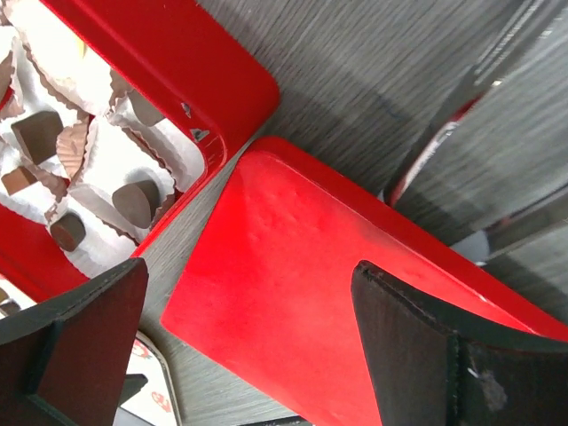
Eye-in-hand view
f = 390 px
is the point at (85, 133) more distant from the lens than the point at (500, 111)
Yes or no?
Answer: yes
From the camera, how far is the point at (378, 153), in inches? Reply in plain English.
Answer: It's 7.1 inches away.
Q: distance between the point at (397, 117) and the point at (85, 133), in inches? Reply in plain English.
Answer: The distance is about 7.0 inches.
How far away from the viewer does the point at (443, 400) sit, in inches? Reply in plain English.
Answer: It's 3.1 inches away.
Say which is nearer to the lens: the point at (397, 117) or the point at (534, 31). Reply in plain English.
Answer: The point at (534, 31) is in front.
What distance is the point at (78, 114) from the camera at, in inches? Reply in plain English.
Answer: 8.3 inches, roughly.
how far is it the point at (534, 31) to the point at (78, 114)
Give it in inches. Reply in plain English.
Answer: Close to 8.5 inches.
